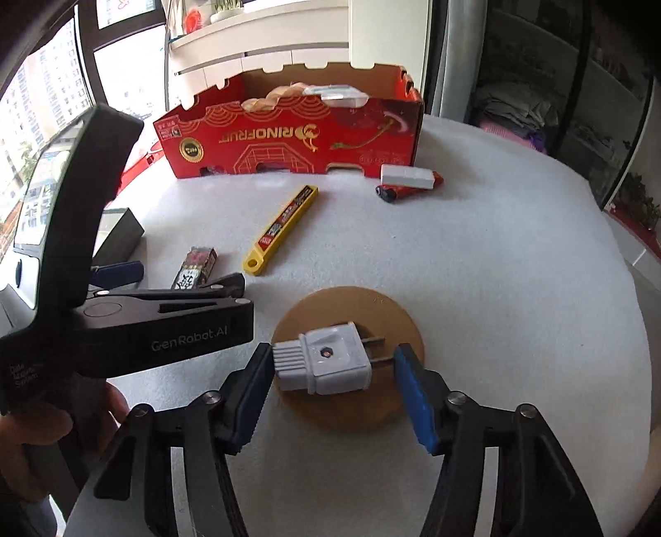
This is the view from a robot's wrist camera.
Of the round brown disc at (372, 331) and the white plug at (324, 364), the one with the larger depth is the round brown disc.
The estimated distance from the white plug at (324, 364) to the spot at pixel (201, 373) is eighty-seven millimetres.
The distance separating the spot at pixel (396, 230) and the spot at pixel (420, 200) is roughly fifty-one millimetres.
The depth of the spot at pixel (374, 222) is two hundred three millimetres.
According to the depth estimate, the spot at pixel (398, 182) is two hundred thirteen millimetres from the camera.
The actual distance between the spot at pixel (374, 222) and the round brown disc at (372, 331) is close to one hundred three millimetres.
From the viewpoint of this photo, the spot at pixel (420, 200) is two hundred nineteen millimetres away.
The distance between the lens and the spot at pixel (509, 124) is five hundred ninety-eight millimetres.
